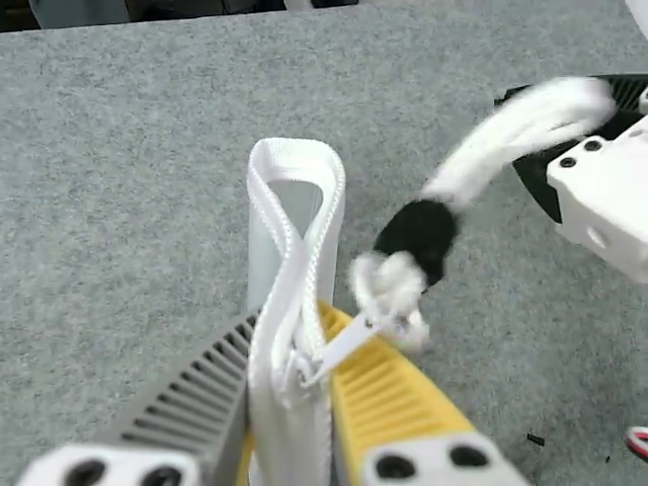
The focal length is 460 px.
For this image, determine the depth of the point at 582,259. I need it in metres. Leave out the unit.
0.440

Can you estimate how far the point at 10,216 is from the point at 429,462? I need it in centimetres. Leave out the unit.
36.1

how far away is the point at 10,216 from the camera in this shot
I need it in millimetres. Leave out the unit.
332

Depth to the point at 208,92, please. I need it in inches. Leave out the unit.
16.6

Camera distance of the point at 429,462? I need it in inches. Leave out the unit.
2.8

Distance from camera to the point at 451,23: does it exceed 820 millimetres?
no

